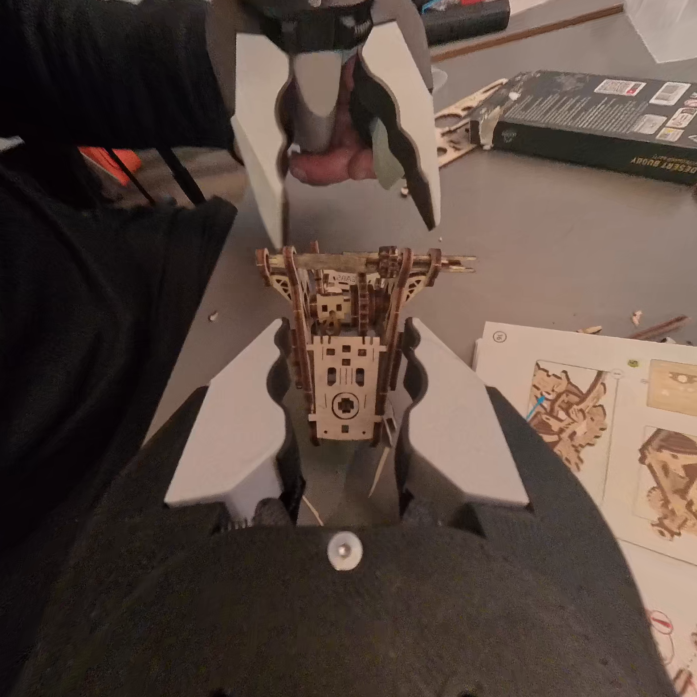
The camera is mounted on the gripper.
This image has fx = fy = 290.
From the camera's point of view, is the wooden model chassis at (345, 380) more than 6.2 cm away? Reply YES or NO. YES
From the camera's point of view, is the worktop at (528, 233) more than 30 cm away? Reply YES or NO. NO
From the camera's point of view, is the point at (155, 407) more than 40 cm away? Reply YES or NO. NO
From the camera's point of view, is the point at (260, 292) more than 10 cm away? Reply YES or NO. YES
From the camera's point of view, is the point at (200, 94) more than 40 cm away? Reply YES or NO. NO
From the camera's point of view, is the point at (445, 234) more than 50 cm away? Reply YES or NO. NO
